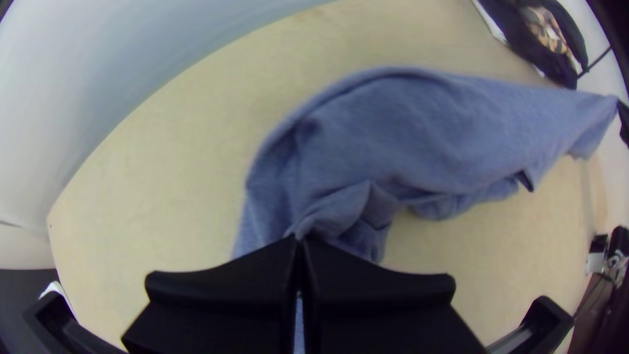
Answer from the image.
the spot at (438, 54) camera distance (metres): 0.22
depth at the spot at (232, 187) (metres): 0.20
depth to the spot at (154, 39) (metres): 0.25
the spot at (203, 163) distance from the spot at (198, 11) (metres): 0.27
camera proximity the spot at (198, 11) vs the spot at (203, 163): spot at (203, 163)
